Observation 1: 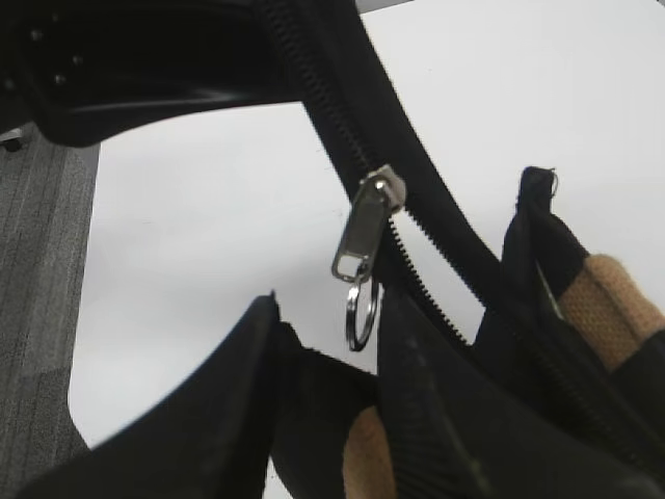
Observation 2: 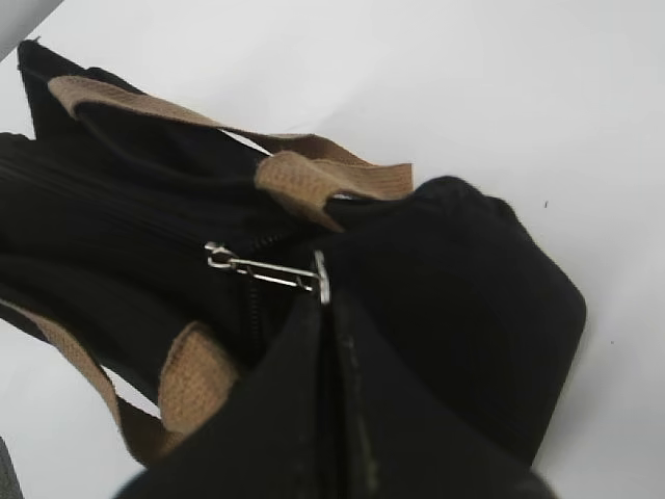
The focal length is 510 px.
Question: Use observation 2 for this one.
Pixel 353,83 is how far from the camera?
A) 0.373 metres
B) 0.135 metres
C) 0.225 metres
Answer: A

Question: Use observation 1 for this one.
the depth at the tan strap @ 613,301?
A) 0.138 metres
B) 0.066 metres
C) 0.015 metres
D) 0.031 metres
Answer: A

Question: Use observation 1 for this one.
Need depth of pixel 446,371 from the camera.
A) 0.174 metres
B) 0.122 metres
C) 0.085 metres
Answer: C

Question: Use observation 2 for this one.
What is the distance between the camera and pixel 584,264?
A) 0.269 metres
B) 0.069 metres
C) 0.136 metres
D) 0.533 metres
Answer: A

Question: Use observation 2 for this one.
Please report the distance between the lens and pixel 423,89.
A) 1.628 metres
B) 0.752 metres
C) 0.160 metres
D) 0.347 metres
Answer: D

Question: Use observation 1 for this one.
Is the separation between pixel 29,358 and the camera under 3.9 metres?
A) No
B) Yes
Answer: B

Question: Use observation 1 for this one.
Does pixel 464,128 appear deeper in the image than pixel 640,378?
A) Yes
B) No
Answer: A

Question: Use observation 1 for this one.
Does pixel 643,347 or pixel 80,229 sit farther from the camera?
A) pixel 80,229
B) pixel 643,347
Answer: A

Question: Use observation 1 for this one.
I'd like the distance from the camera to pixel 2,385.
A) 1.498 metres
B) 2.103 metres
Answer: A

